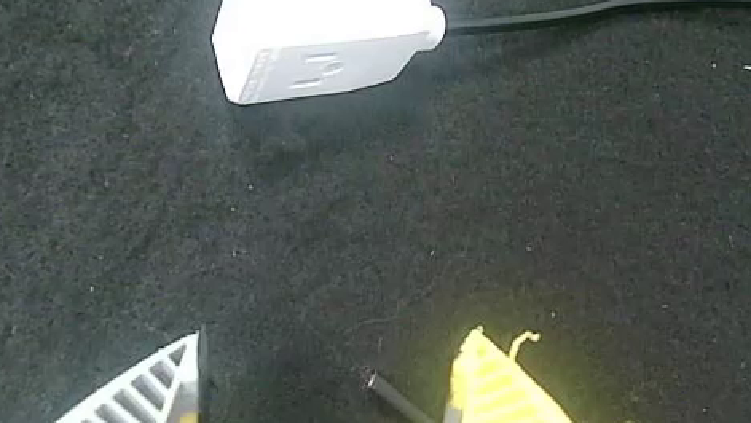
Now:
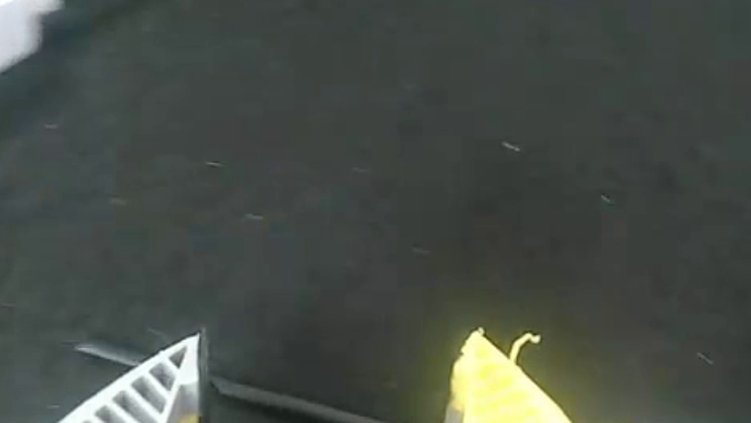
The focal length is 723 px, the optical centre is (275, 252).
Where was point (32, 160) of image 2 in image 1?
[365, 184]
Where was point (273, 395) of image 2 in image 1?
out of view
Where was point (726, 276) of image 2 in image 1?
out of view
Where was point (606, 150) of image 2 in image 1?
out of view
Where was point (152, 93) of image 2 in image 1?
[487, 158]
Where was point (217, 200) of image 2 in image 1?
[522, 282]
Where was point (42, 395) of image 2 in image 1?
[319, 409]
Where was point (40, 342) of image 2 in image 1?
[330, 359]
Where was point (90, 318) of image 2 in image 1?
[378, 353]
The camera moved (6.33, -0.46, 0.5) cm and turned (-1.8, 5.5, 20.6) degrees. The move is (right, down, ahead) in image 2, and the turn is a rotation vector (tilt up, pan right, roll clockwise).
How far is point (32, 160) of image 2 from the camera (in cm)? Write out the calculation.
Same point in image 1: (365, 184)
Lens distortion: small
Without the rotation = (365, 184) rotated by (1.8, -5.5, -20.6) degrees = (263, 147)
Parallax in x = 263 - 32 = 231 px
Pixels from centre = 263 - 275 = -12 px
Depth = (focal length · move right - pixels from centre · move ahead) / parallax = (723 · 6.33 - (-12) · 0.5) / 231 = (4576.59 - (-6)) / 231 = 4582.59 / 231 = 19.8 cm
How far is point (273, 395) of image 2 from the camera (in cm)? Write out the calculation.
Same point in image 1: out of view, so can't triangulate
Depth ≈ 18.7 cm
